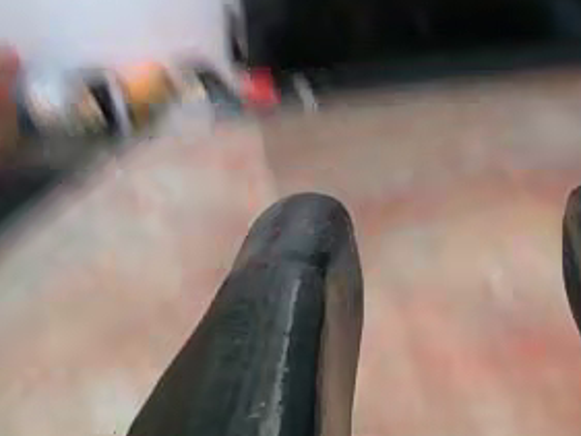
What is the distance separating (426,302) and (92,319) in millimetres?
183

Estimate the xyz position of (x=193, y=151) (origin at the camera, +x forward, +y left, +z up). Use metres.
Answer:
(0.847, 0.094, 0.066)

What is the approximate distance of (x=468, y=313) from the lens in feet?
1.364

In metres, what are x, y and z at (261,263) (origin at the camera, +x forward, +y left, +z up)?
(0.080, 0.003, -0.004)

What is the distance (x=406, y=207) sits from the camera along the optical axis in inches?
22.89

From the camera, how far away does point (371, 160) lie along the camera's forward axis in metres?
0.721

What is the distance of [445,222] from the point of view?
54.2 centimetres

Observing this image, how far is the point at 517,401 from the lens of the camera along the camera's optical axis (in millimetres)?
336

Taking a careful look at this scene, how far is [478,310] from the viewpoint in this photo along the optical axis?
0.416 metres

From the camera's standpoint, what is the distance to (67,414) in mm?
387

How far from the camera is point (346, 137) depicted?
0.817 metres

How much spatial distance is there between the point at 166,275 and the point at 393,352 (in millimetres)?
185

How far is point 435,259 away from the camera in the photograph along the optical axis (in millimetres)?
488

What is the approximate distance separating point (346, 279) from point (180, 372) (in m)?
0.024

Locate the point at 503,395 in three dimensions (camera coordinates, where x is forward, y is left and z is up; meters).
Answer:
(0.341, -0.086, -0.071)
